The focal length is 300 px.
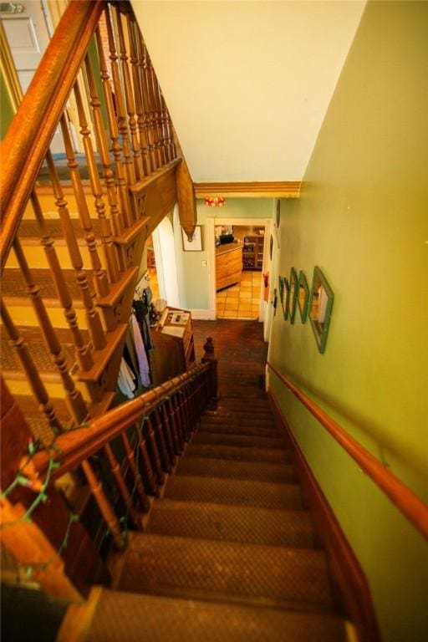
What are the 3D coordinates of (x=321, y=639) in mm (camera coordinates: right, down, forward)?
(316, 938, 888)

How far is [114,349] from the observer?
151 cm

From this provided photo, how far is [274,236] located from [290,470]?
3498mm

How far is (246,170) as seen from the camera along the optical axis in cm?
230

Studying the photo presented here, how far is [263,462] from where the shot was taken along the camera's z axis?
2326 millimetres

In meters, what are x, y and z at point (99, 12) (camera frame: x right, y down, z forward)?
(-0.46, -1.24, 1.21)

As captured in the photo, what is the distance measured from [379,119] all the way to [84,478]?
1.65 metres

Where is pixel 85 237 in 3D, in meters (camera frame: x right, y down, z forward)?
(-0.55, -0.36, 1.30)

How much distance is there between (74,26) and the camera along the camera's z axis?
3.62 ft

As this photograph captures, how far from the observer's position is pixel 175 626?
35.4 inches

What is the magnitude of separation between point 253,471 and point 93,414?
1255 mm

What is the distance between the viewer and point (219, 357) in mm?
5707

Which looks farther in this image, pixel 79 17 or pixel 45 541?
pixel 79 17

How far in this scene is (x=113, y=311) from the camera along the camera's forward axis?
1.58m

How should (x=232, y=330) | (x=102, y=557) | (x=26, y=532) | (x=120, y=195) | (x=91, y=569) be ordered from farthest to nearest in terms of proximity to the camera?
(x=232, y=330) > (x=120, y=195) > (x=102, y=557) > (x=91, y=569) > (x=26, y=532)

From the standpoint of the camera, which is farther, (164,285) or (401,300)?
(164,285)

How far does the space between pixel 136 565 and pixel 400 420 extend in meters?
1.09

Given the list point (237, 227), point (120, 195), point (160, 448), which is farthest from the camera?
point (237, 227)

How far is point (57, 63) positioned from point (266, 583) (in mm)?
1978

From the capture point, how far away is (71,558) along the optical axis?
896 mm

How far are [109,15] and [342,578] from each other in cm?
249

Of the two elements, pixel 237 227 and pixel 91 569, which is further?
pixel 237 227

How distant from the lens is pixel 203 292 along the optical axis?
6578 millimetres
